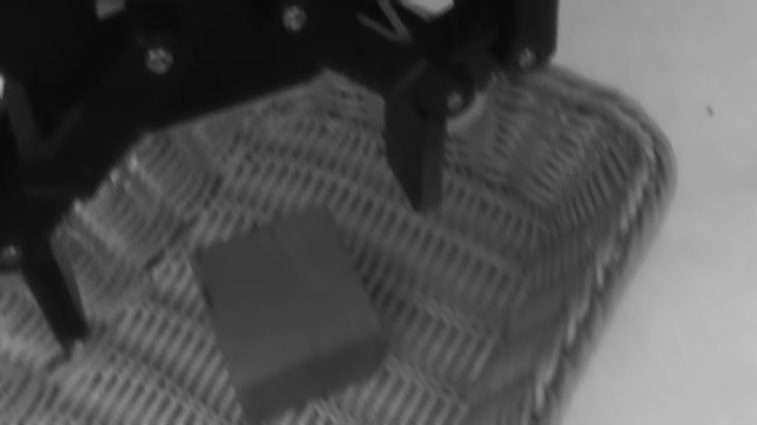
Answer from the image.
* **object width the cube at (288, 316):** 49 mm
